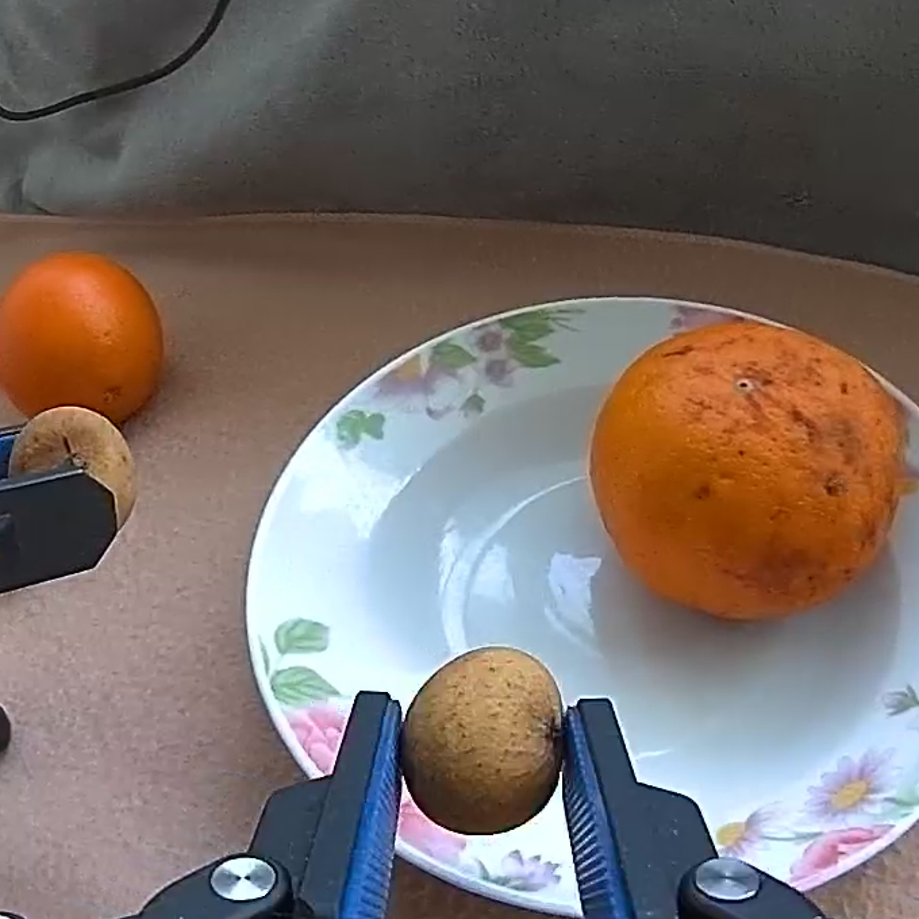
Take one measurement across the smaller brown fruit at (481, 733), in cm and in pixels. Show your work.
Actual size: about 2.7 cm
Edge pixels: (481, 649), (481, 835)
Size in the image = 835 - 649 = 186 px
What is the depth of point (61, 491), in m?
0.130
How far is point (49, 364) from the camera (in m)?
0.253
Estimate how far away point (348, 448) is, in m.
0.221
